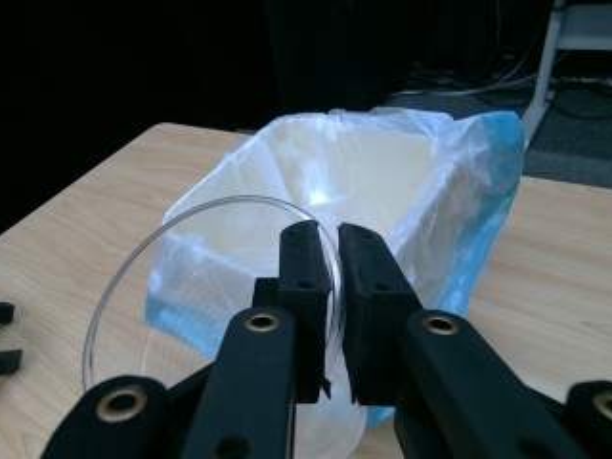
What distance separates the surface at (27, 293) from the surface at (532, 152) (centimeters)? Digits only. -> 161.6
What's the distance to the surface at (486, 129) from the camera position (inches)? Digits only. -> 9.9
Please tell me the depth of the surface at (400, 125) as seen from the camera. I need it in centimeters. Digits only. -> 29.7
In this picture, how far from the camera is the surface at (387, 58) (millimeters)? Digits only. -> 1884
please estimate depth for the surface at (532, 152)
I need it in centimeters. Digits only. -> 154.4
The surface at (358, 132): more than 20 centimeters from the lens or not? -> Yes
